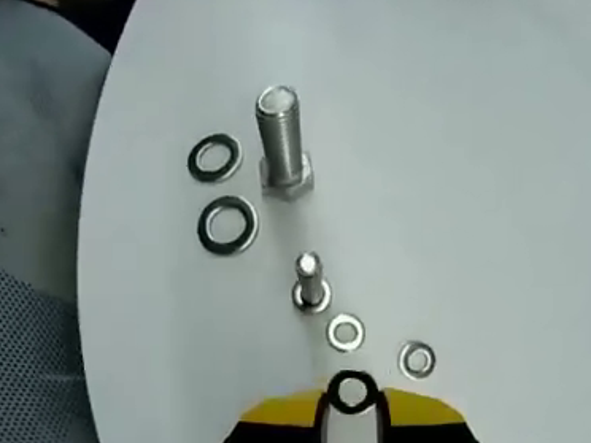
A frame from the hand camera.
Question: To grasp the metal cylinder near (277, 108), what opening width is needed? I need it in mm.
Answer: 18 millimeters, roughly.

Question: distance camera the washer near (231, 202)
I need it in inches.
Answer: 7.5 inches.

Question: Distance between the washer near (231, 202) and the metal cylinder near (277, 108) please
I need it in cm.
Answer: It comes to 7.6 centimeters.

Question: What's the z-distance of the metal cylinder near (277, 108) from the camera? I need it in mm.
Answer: It's 133 millimeters away.

